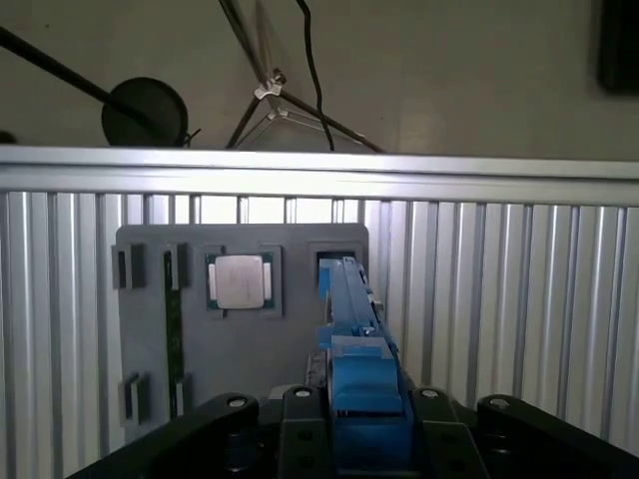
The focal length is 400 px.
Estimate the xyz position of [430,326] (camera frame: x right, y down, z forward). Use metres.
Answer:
(0.095, 0.069, 0.334)

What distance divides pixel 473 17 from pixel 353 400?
1299 mm

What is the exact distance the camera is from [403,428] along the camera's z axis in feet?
0.328

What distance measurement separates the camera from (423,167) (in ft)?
1.073

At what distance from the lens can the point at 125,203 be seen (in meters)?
0.324

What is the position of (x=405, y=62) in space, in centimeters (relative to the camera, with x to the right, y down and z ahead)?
(24.6, -51.8, 111.3)

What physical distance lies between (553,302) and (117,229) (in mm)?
372

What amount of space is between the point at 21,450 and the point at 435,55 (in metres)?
1.210

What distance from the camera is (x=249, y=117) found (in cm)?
82.1

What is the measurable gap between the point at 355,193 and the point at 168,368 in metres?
0.207

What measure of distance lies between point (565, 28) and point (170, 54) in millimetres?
1127

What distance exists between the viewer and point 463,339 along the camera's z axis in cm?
33.5

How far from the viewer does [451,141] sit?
112.3 centimetres

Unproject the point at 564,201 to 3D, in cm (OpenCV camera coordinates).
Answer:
(20.9, -3.7, 33.3)

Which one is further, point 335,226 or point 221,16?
point 221,16

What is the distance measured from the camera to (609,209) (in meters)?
0.334

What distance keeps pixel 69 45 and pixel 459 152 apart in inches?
44.76

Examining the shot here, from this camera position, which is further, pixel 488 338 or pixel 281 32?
pixel 281 32

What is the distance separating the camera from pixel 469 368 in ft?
1.102

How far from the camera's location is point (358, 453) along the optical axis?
0.102 meters

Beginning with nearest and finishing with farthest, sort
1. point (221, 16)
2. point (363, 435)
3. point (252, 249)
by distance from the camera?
point (363, 435), point (252, 249), point (221, 16)

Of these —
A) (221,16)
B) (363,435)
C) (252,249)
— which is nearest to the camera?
(363,435)

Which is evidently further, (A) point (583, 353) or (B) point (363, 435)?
(A) point (583, 353)
